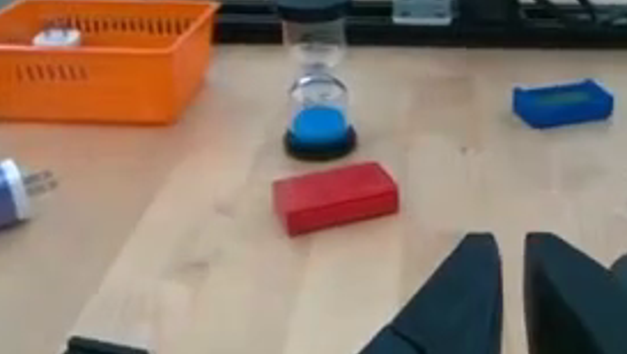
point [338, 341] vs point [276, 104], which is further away point [276, 104]
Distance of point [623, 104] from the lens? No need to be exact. about 511 mm
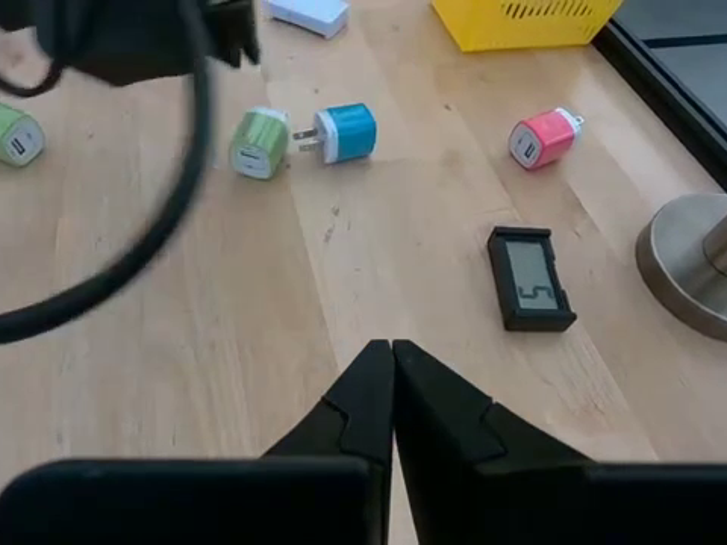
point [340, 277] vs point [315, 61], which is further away point [315, 61]
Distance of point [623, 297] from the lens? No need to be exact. about 295 mm
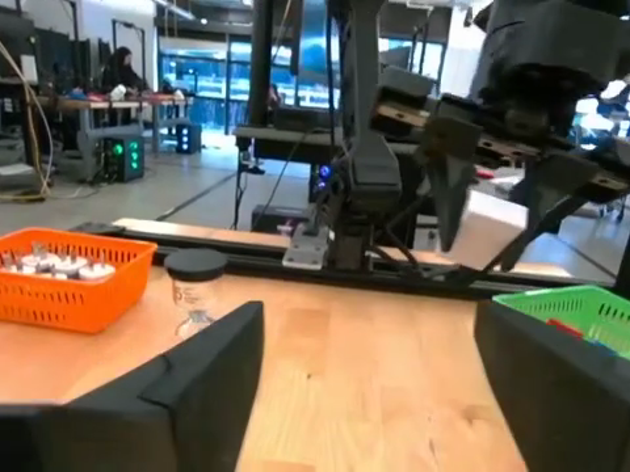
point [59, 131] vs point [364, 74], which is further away point [59, 131]
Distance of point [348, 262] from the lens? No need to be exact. about 542 mm
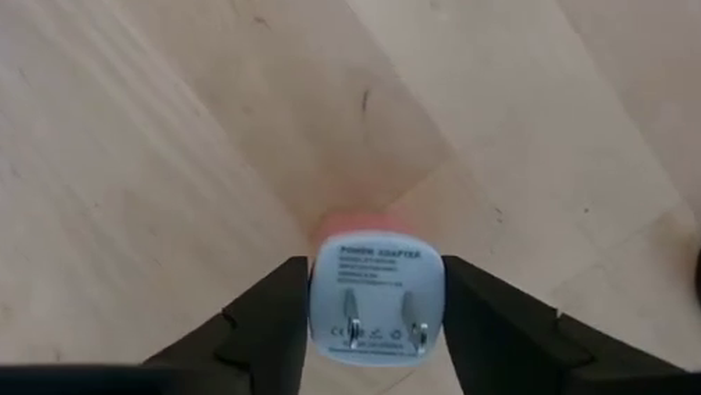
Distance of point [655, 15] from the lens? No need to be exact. about 128 mm
